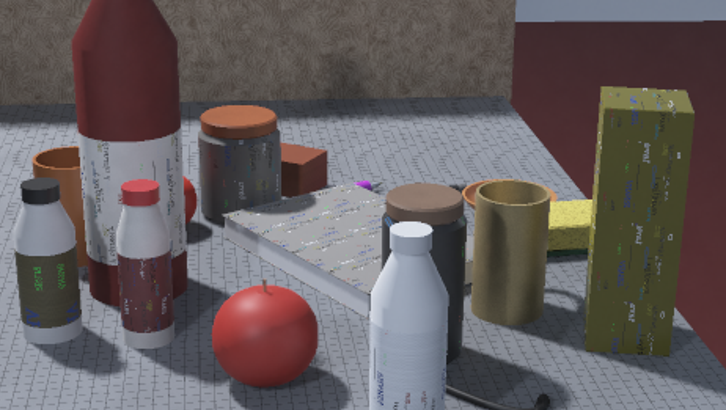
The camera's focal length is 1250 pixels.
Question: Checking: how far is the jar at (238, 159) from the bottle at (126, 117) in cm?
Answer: 22.9 centimeters

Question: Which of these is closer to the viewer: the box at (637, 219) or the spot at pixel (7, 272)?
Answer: the box at (637, 219)

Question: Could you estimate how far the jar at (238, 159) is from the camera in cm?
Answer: 129.8 centimeters

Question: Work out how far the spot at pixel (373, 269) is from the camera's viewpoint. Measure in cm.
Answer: 116.4 centimeters

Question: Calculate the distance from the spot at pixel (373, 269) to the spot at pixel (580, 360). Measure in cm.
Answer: 22.1 centimeters

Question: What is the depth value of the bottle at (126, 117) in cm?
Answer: 108.3 centimeters

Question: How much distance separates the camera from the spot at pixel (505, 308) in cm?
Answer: 110.5 centimeters

